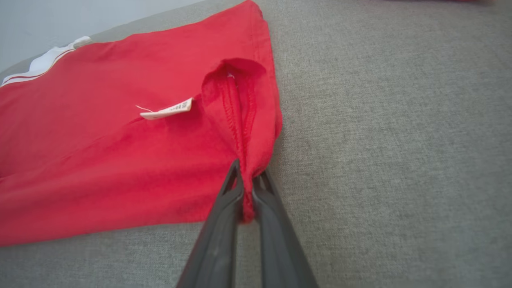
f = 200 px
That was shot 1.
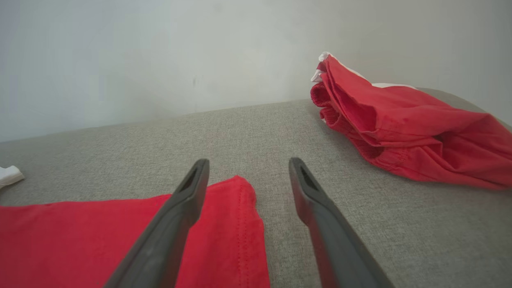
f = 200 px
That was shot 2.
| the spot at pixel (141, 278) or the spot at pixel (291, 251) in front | the spot at pixel (141, 278) |
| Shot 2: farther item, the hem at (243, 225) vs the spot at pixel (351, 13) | the spot at pixel (351, 13) |
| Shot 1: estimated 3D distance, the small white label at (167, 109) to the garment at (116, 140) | 5.2 cm |
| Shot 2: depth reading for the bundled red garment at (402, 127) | 14.2 cm |
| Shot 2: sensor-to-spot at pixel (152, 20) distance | 34.3 cm |
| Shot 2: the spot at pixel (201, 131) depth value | 24.0 cm |
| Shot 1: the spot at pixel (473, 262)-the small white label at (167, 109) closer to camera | the spot at pixel (473, 262) |
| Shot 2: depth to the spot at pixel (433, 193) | 15.2 cm |
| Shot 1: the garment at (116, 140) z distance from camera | 15.4 cm |
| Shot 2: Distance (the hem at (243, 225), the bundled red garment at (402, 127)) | 13.2 cm |
